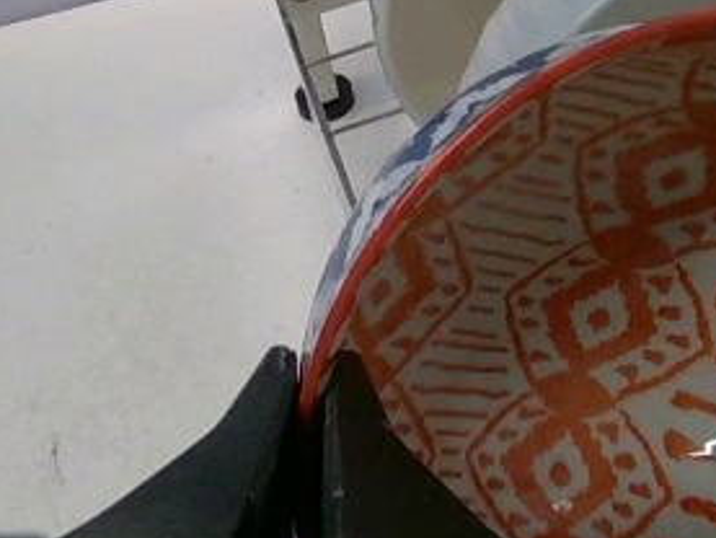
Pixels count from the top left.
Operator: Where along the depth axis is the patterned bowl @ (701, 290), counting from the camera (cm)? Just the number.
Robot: 18.2
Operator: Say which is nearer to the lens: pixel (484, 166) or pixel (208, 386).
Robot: pixel (484, 166)
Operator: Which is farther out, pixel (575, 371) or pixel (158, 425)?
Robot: pixel (158, 425)
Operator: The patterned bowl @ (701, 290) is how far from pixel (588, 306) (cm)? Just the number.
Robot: 2.1
